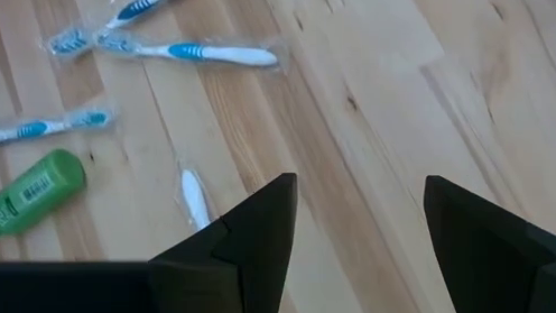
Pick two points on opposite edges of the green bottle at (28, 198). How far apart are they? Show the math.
True size ≈ 3.6 cm
Edge pixels: (15, 181), (42, 217)
Size in the image = √((42 - 15)² + (217 - 181)²) = 45 px
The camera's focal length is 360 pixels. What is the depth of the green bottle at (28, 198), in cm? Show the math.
Depth = focal length × true size / size in the image = 360 × 3.6 / 45 = 28.8 cm
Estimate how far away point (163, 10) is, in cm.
31.5
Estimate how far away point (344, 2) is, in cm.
27.6
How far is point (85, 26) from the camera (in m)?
0.333
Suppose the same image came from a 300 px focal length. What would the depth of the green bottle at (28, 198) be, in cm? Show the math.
Depth = focal length × true size / size in the image = 300 × 3.6 / 45 = 24.0 cm
